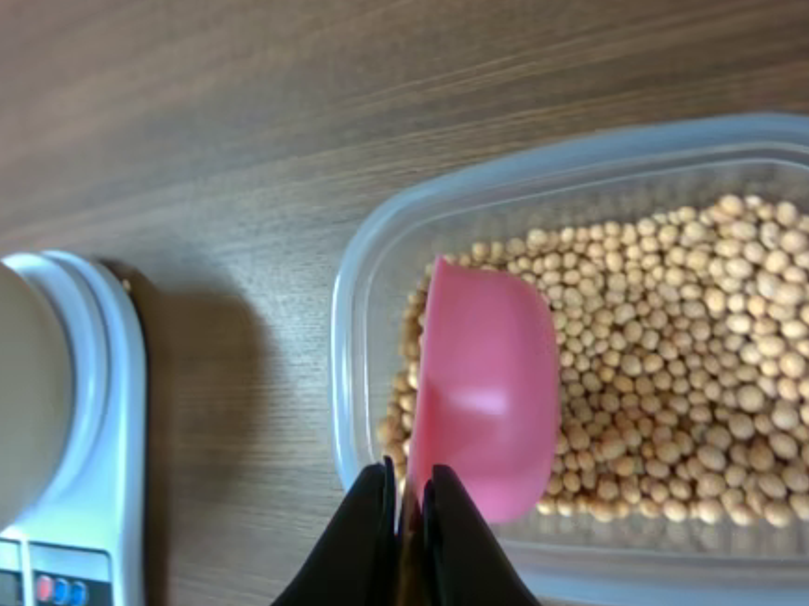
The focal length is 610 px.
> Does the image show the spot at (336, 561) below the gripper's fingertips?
yes
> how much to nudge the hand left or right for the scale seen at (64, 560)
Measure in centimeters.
18.2 centimeters to the left
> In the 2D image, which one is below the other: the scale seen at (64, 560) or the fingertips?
the scale seen at (64, 560)
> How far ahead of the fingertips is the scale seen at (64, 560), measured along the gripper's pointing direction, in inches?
5.8 inches
